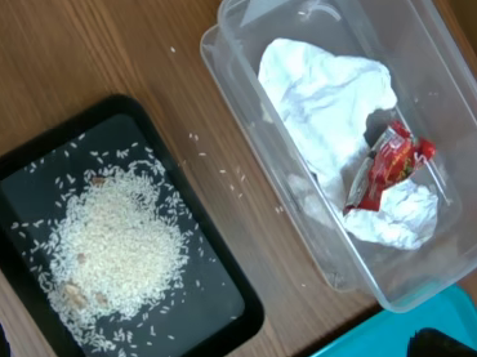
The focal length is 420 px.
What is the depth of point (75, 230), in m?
0.417
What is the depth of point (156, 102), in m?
0.437
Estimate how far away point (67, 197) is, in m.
0.417
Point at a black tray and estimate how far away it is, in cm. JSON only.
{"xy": [9, 193], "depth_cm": 40.8}
